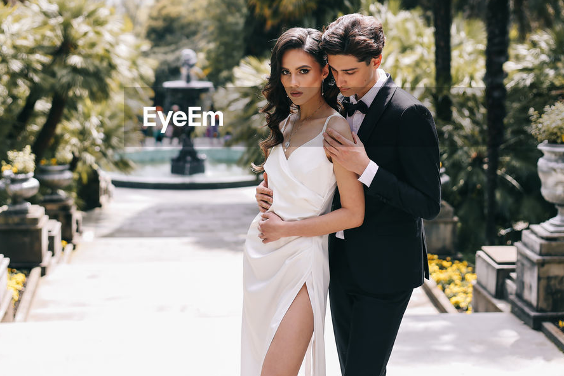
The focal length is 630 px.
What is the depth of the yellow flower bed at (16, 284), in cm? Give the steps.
Opposite edges: (18, 270), (15, 306)
Physical size ≈ 36.4 cm
Size in the image = √((18 − 15)² + (306 − 270)²) = 36 px
Depth = focal length × physical size ÷ size in the image = 630 × 36.4 ÷ 36 = 637.0 cm
